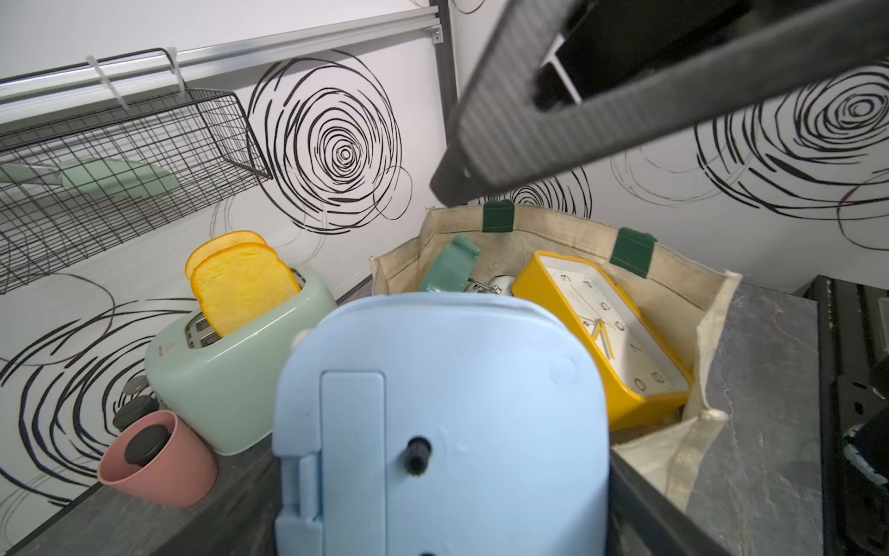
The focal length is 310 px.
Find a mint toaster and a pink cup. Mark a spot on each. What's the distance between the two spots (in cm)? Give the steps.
Mint toaster: at (211, 375), depth ~ 36.1 cm
Pink cup: at (177, 477), depth ~ 36.3 cm
Gap across the image ~ 12.0 cm
Depth gap = 36.3 - 36.1 = 0.2 cm
Distance = sqrt(gap across the image**2 + depth gap**2) = sqrt(12.0**2 + 0.2**2) = 12.0 cm
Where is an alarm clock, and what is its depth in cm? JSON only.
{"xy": [646, 379], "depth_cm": 24.7}
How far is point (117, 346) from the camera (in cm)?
45.5
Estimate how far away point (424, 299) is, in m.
0.085
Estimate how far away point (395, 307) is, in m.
0.082
